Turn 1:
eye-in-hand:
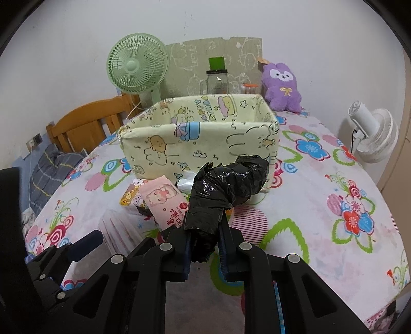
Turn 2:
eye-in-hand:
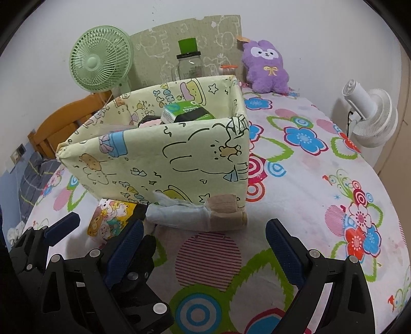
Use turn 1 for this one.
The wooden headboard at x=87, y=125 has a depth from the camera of 71.1 cm.
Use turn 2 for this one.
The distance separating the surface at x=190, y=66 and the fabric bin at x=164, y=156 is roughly 38.8 cm.
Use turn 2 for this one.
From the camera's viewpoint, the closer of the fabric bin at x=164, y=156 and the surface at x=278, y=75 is the fabric bin at x=164, y=156.
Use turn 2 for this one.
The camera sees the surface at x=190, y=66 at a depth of 36.1 cm.
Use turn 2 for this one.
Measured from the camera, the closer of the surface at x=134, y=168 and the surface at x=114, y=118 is the surface at x=134, y=168.
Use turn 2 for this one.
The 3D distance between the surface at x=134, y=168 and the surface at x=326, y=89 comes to 76.5 cm.
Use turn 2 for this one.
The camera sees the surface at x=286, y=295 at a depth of 8.6 cm.
